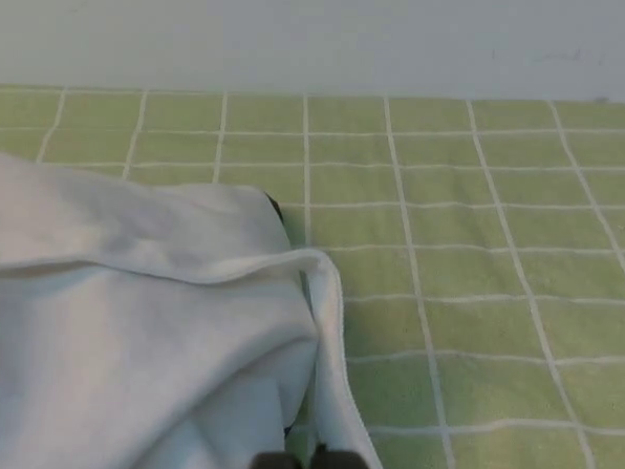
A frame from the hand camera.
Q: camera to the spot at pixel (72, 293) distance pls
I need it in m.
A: about 0.328 m
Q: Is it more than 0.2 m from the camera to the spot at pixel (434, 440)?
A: yes
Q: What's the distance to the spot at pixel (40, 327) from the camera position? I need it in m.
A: about 0.316 m
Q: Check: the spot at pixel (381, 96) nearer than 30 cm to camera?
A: no
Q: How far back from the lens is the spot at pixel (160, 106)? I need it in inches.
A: about 21.6 in
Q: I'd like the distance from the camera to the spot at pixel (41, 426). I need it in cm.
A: about 28.6 cm
